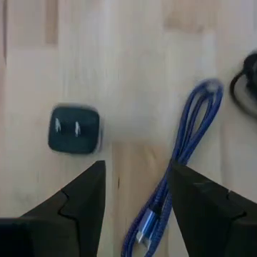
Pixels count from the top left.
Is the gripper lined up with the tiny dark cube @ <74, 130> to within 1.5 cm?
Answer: nope
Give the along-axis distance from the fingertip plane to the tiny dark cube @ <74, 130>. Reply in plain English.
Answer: The approach-axis offset between the TCP and the tiny dark cube @ <74, 130> is 45 mm.
